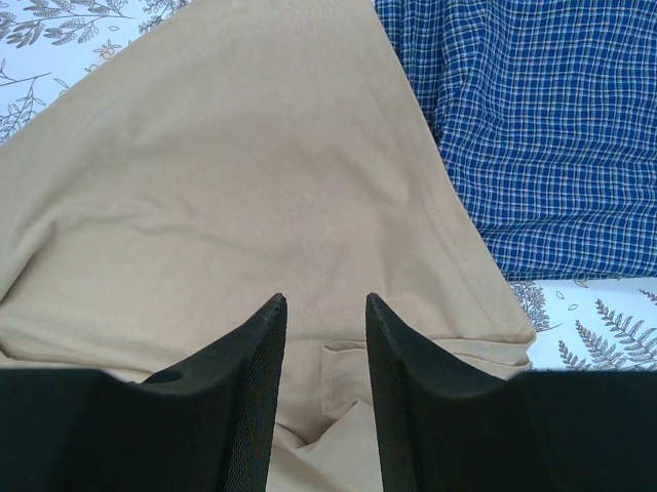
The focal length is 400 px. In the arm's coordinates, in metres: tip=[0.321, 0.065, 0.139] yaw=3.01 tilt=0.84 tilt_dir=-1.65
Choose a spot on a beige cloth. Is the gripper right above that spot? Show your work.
Beige cloth: at (247, 158)
Where the gripper would land: (337, 272)
Offset right in the picture: about -0.061 m
Offset up in the picture: about 0.077 m
Picture right, in the arm's axes = (cos(yaw), sin(yaw)) = (cos(3.01), sin(3.01)) = (-0.991, 0.131)
Picture up, in the arm's axes = (-sin(yaw), cos(yaw)) = (-0.131, -0.991)
Move = offset right * picture right + offset up * picture up = -0.061 * (-0.991, 0.131) + 0.077 * (-0.131, -0.991) = (0.050, -0.084) m
New position = tip + move = (0.321, 0.065) + (0.050, -0.084) = (0.371, -0.019) m
Distance to move = sqrt(0.050^2 + (-0.084)^2) = 0.098 m
Lined up (within 0.02 m)? 0.098 >= 0.02, so no
